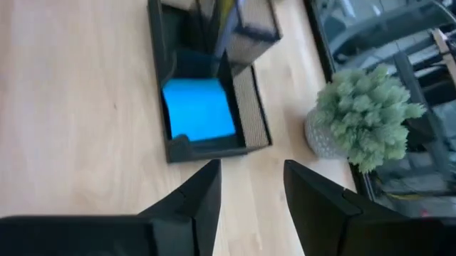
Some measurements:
Operator: Could you tell me how far to the left or right the green spiky plant ball is from the fingers?
Options: 6.2 in to the left | 6.2 in to the right
Robot: 6.2 in to the right
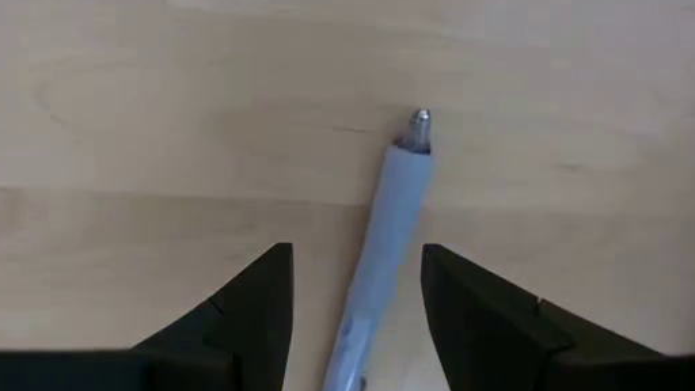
Operator: Could you tell me how far to the left or right the blue-grey pen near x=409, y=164 is from the fingers?
Robot: 0.6 in to the right
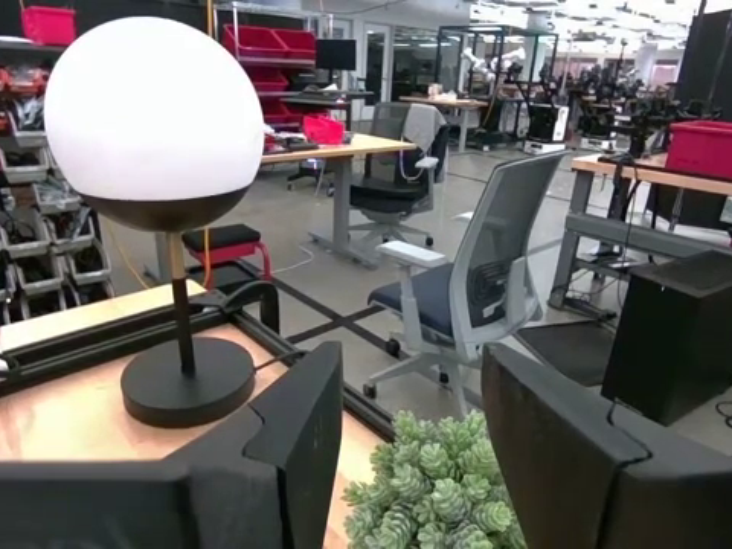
Operator: Could you tell me how far to the left or right the green spiky plant ball is from the fingers?
Options: 1.3 in to the left | 1.3 in to the right
Robot: 1.3 in to the right
